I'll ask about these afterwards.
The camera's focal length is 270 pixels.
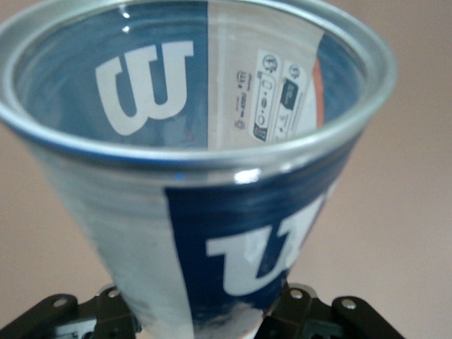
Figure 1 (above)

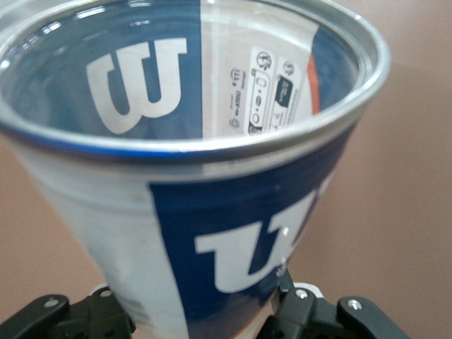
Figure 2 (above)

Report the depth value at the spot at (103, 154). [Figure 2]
64 millimetres
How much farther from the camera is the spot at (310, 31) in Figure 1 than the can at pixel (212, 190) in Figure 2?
73 millimetres
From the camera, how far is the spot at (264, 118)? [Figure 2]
155 millimetres
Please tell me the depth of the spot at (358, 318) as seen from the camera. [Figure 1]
96 millimetres
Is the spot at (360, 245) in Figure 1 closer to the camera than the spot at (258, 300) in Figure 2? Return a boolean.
false
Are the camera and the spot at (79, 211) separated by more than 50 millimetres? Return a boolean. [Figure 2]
true
